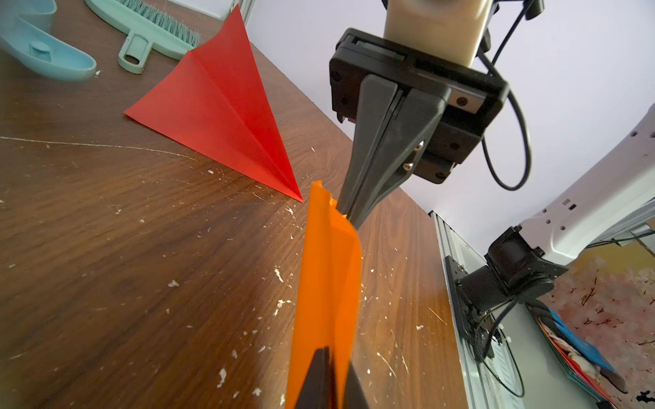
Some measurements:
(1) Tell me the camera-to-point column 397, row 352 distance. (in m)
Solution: approx. 0.241 m
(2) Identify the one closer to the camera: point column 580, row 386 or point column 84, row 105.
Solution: point column 84, row 105
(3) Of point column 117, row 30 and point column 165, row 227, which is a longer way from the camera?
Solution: point column 117, row 30
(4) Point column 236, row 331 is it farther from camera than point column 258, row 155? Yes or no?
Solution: no
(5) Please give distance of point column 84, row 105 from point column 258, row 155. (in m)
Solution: approx. 0.154 m
